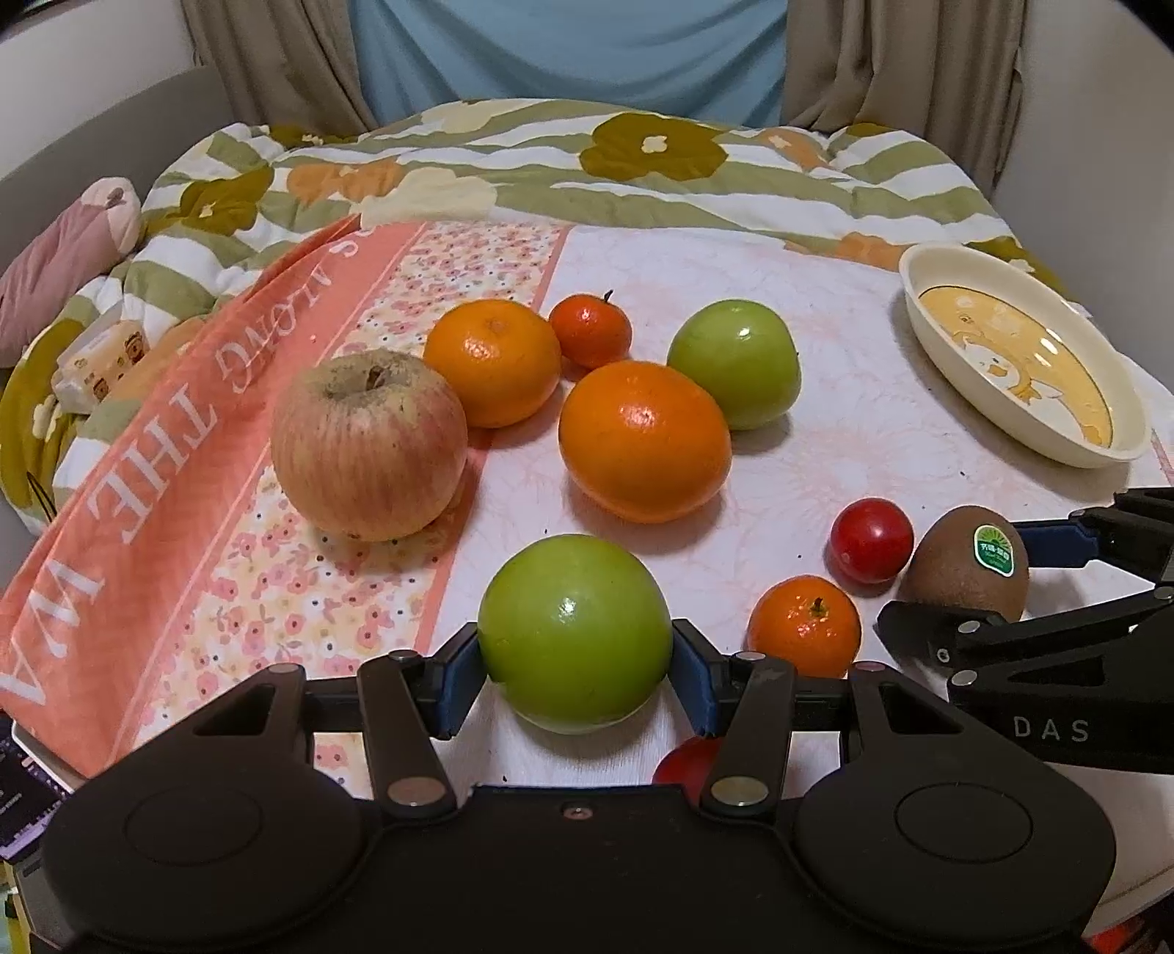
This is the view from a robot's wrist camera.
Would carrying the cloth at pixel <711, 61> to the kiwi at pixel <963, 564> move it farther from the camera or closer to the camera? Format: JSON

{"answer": "closer"}

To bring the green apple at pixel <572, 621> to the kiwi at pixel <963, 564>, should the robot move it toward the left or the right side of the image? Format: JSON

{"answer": "right"}

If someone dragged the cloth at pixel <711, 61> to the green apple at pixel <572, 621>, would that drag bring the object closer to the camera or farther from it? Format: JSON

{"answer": "closer"}

